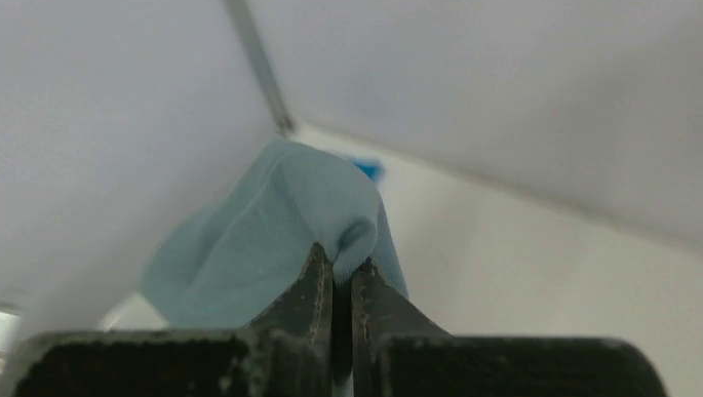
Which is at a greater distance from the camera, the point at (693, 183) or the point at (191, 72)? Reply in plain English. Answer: The point at (191, 72) is deeper.
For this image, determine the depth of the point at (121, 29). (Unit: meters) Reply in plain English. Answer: It's 0.693 m away.
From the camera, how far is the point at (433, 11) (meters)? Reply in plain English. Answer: The depth is 0.625 m.
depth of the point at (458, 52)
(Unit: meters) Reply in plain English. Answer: That's 0.651 m.
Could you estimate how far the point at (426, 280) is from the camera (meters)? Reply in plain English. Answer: That's 0.689 m.
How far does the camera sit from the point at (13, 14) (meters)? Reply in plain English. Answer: I'd say 0.572 m.
